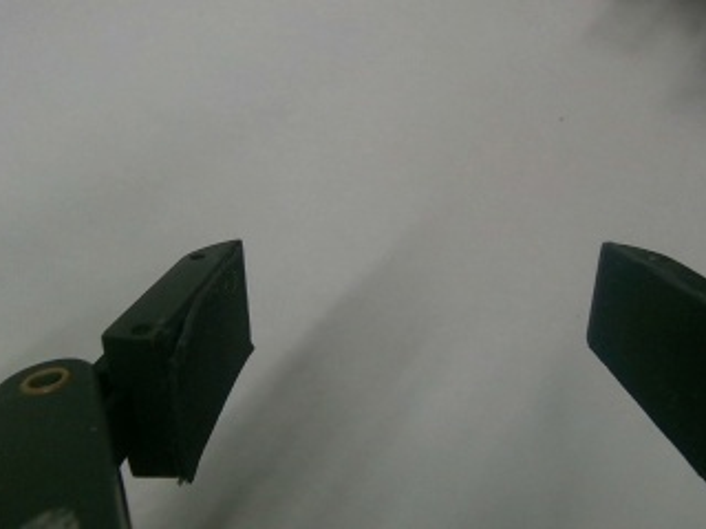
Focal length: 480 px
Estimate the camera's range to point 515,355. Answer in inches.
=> 6.1 inches
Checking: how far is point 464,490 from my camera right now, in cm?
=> 13.2 centimeters
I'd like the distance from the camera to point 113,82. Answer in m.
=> 0.180 meters
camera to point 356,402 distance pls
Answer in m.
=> 0.139 meters
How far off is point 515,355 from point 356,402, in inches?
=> 2.2 inches
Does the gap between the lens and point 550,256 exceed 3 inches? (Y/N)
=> Y
